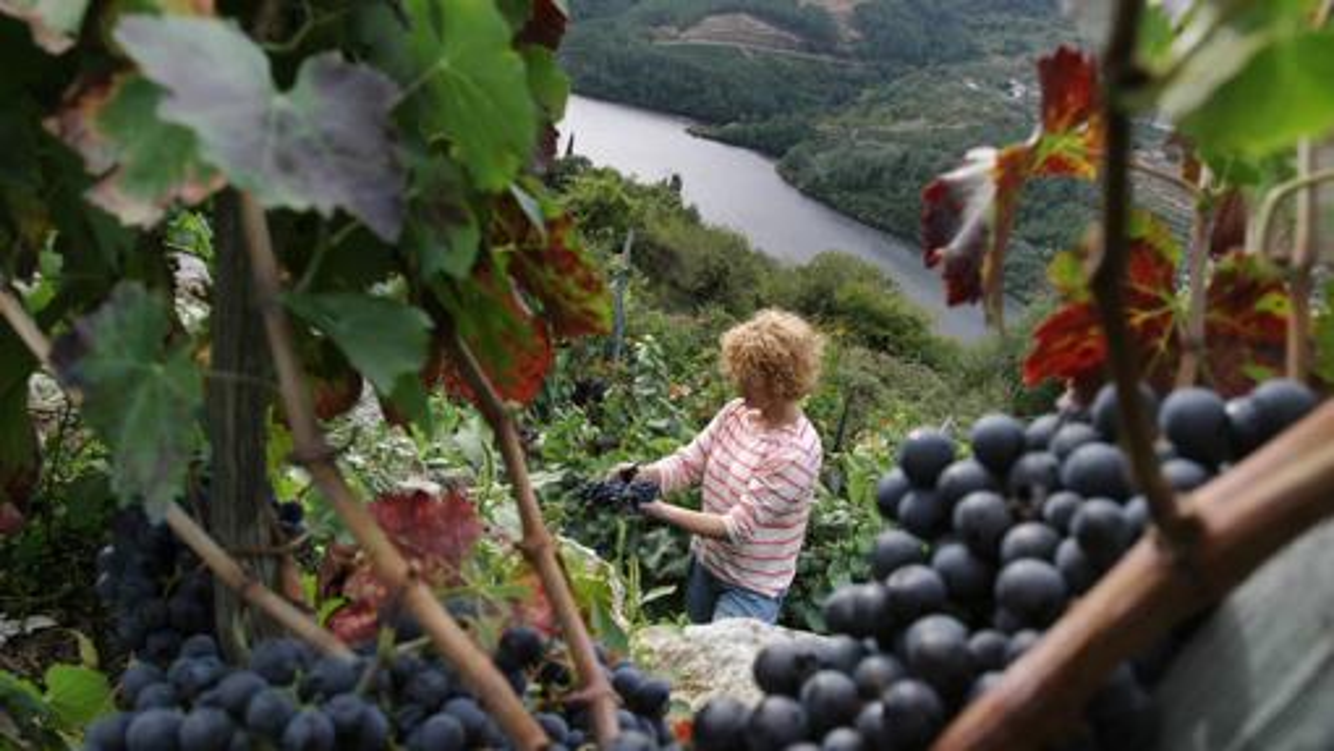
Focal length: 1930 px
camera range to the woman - 4.78 m
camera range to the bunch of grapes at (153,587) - 1.85 m
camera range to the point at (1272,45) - 1.38 m
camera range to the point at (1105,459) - 1.55 m
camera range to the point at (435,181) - 1.72 m
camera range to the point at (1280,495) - 1.40 m
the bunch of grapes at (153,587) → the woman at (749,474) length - 3.02 m
